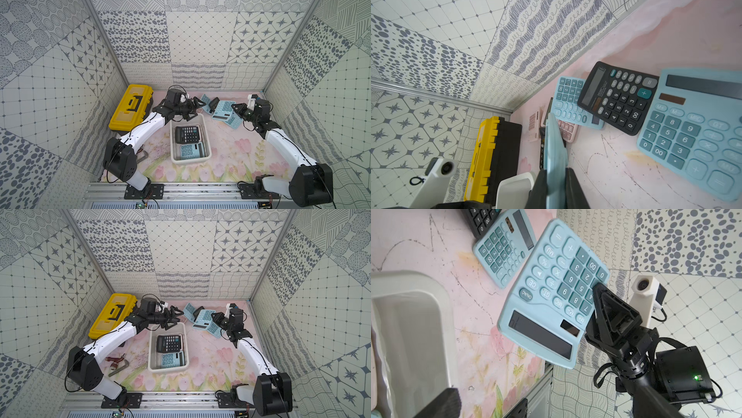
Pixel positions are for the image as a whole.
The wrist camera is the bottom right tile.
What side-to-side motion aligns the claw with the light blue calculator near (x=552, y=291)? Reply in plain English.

Approximately 7 millimeters right.

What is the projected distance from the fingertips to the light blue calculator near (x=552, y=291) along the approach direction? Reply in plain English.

Close to 145 millimeters.

